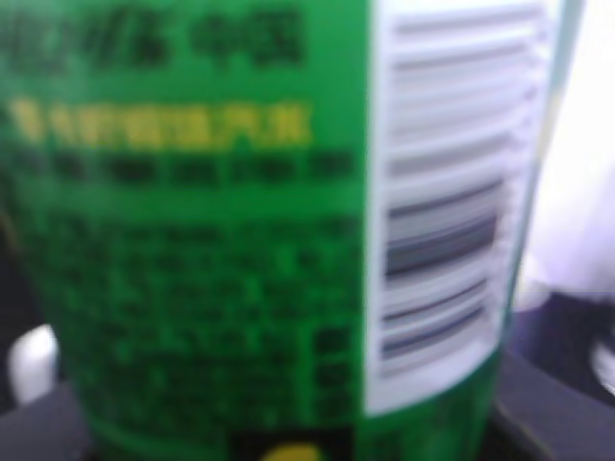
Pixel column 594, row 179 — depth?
0.350 m
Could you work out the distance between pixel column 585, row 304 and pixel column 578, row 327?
0.029 m
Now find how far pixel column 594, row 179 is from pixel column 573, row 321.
0.105 m
